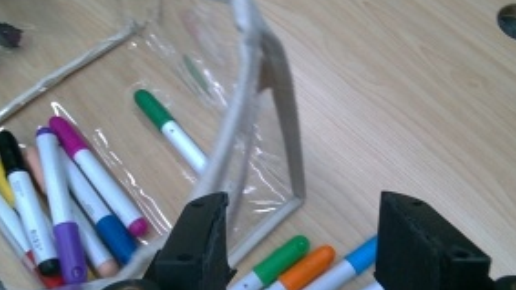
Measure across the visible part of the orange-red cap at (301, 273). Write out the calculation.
Actual size ~ 4.6 cm
Edge pixels: (284, 287), (333, 249)
Size in pixels = sqrt((333 - 284)**2 + (287 - 249)**2) = 62 px
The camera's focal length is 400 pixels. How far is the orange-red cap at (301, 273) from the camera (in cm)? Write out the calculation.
Depth = focal length * actual size / size in pixels = 400 * 4.6 / 62 = 29.7 cm
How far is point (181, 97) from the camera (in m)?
0.36
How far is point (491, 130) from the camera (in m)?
0.35
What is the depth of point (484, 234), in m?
0.31
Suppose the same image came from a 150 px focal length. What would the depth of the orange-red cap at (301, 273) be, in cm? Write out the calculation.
Depth = focal length * actual size / size in pixels = 150 * 4.6 / 62 = 11.1 cm
